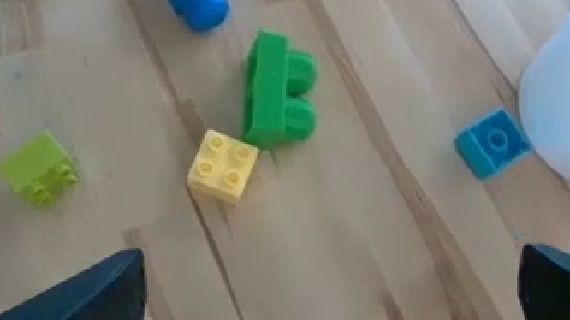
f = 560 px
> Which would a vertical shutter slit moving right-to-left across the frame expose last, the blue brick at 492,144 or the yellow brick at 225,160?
the yellow brick
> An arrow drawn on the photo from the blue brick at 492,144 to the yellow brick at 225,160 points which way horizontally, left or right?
left
